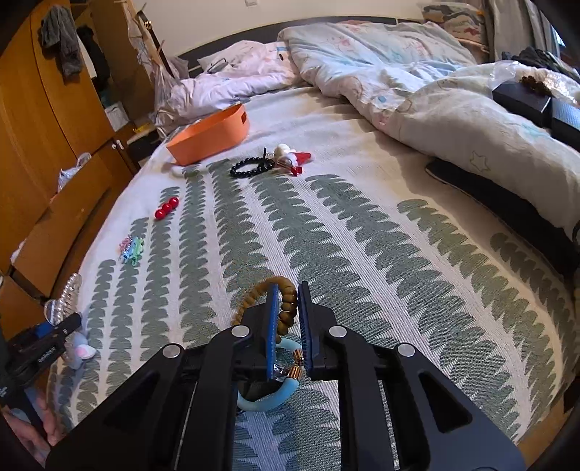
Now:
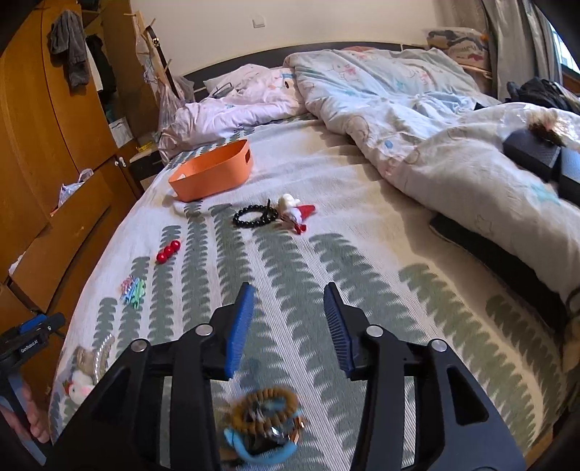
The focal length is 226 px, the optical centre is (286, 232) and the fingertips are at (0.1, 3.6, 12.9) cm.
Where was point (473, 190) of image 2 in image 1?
[466, 128]
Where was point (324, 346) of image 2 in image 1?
[324, 273]
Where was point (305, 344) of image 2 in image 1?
[303, 272]
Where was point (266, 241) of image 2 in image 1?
[263, 184]
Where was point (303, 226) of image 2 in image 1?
[299, 168]
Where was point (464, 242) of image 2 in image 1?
[462, 185]
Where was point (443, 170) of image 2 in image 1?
[435, 114]
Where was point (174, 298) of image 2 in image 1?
[171, 248]
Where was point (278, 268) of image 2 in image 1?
[275, 205]
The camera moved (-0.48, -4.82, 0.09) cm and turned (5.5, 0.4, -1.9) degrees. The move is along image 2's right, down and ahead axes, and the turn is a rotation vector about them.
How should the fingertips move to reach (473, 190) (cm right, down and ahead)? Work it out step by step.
In image 1: (466, 128)
Lens distortion: too large to triangulate
Estimated depth ≈ 19.1 cm
Right of the camera ≈ 21.9 cm
Down from the camera ≈ -4.9 cm
From the fingertips = (right, down, depth) − fingertips = (21.9, -4.9, 19.1) − (0.1, 3.6, 12.9) = (21.8, -8.5, 6.2) cm
Between the fingers? no
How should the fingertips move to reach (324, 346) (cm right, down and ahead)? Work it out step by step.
In image 1: (324, 273)
Lens distortion: too large to triangulate
Estimated depth ≈ 18.0 cm
Right of the camera ≈ 3.4 cm
Down from the camera ≈ 10.1 cm
From the fingertips = (right, down, depth) − fingertips = (3.4, 10.1, 18.0) − (0.1, 3.6, 12.9) = (3.3, 6.5, 5.1) cm
Between the fingers? no
